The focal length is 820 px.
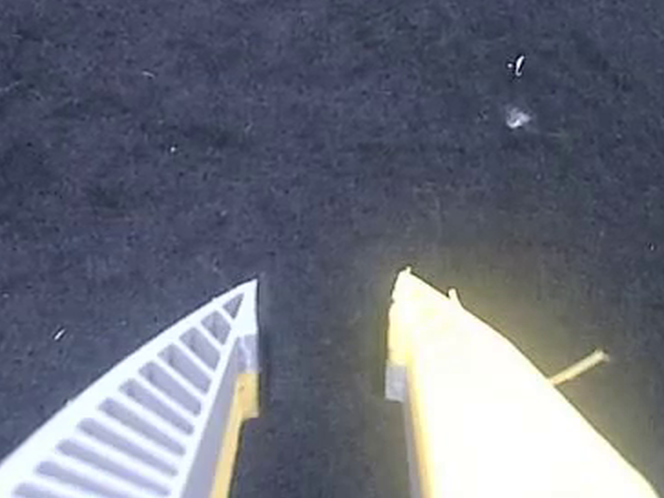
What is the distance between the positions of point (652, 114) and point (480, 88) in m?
0.059

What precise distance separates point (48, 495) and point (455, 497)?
0.045 m

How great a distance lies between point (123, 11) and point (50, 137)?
3.8cm

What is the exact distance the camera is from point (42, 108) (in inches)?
7.42

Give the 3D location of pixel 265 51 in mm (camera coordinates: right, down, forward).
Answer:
(-17, -51, 211)

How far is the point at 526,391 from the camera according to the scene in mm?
111

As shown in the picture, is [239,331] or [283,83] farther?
[283,83]

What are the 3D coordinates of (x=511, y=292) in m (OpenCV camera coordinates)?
(0.047, 0.011, 0.213)

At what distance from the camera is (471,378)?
0.114m

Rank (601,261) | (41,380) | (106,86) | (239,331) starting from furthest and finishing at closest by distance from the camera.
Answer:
(601,261) → (106,86) → (41,380) → (239,331)

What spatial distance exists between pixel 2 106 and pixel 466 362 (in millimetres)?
124

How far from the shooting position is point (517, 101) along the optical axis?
0.233 metres

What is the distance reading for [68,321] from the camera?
176 millimetres

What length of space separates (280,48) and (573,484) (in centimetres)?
15.0

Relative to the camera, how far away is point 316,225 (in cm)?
20.1

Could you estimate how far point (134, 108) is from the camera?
19.5 centimetres

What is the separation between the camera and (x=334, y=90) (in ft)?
0.703

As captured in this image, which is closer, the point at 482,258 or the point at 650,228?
the point at 482,258

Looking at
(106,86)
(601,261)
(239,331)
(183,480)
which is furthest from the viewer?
(601,261)

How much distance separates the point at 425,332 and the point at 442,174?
0.317 feet

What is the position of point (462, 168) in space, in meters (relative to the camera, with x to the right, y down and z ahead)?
(0.035, -0.022, 0.220)

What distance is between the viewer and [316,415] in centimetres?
18.7

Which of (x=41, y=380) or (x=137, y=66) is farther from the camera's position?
(x=137, y=66)
